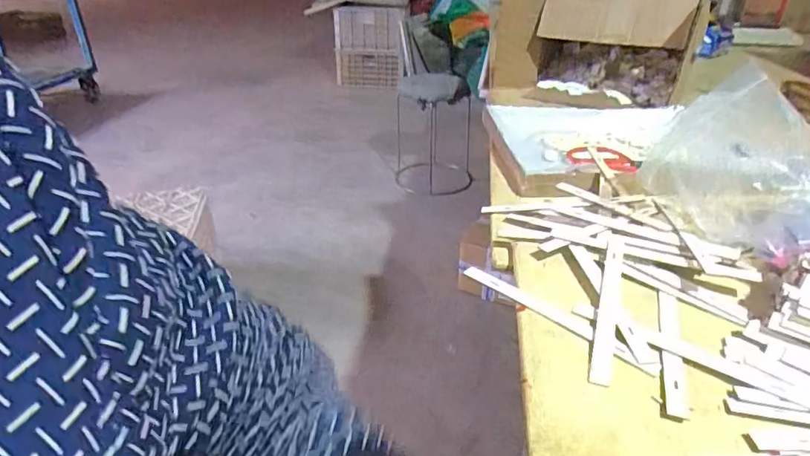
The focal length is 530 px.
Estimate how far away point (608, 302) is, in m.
0.493
